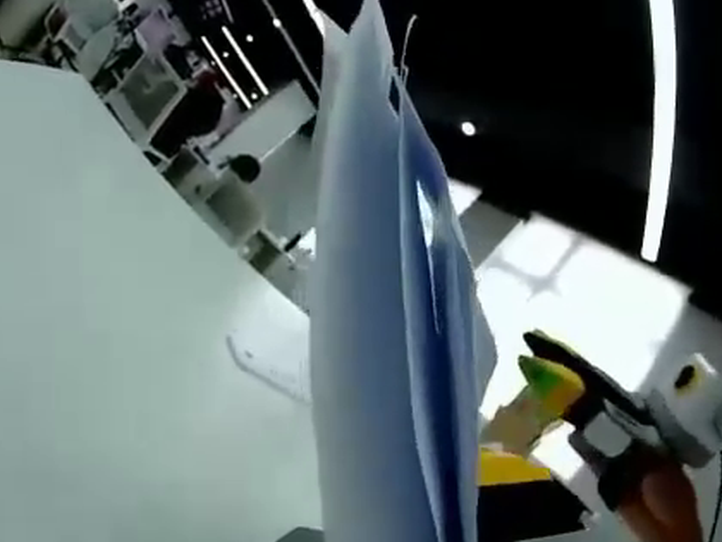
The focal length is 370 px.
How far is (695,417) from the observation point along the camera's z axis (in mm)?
162

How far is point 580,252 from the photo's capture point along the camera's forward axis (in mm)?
2758

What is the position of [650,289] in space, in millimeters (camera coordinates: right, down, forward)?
(2266, 148, 2201)

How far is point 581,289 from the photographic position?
8.363ft

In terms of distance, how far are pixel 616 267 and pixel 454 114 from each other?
221.8 centimetres

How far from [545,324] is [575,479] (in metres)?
1.249

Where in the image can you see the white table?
(69, 379)

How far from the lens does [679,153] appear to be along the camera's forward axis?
1.607 metres

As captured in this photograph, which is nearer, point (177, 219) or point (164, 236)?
point (164, 236)

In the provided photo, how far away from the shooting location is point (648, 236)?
1875mm

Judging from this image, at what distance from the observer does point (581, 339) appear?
7.619 feet

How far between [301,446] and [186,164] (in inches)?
113.93

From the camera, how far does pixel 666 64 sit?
1.001 m

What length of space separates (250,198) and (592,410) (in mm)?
2475

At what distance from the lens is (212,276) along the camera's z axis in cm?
55.8

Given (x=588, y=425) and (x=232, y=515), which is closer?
(x=232, y=515)

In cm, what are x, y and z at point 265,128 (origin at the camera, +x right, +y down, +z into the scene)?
(-162.1, -223.8, 538.7)

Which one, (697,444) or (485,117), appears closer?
(697,444)
